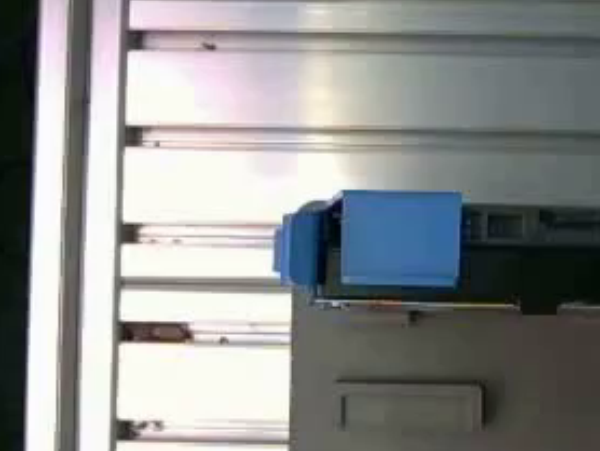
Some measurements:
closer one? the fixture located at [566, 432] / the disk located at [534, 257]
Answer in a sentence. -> That would be the disk.
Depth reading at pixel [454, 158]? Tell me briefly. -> 0.346m, roughly.
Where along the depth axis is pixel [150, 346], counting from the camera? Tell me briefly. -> Approximately 0.358m.
